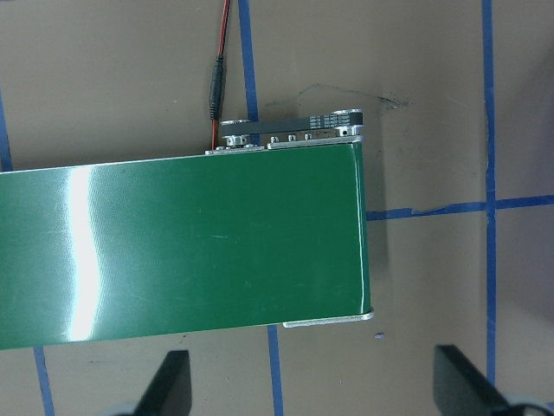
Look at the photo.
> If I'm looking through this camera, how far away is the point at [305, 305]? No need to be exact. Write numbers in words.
three hundred fifty-five millimetres
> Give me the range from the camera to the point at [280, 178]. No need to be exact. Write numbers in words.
three hundred forty-one millimetres
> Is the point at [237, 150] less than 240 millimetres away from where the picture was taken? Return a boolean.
false
